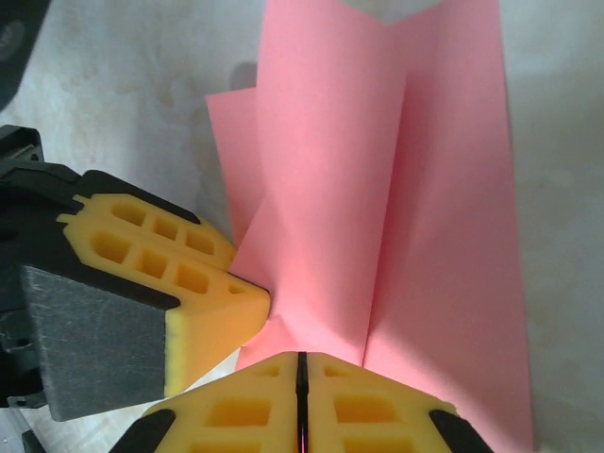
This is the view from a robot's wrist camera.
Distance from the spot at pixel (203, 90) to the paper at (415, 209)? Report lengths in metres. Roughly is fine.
0.09 m.
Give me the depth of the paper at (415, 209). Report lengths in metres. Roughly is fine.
0.09 m.
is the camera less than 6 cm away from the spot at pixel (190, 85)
No.
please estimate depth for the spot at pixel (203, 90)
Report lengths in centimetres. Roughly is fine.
14 cm.
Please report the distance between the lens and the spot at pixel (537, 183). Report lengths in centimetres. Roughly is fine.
7 cm.
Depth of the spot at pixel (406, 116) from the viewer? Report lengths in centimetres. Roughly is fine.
9 cm.
